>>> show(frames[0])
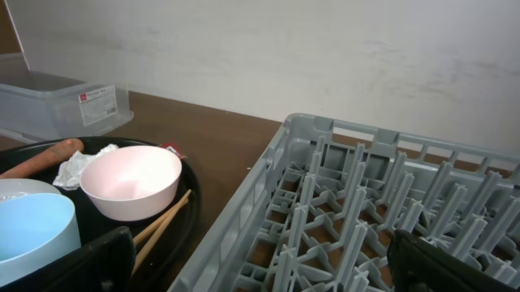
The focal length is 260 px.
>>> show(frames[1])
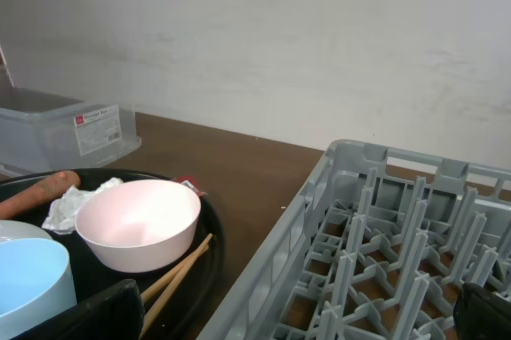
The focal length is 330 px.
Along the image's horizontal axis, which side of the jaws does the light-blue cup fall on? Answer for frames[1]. Left
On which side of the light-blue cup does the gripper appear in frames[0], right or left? Right
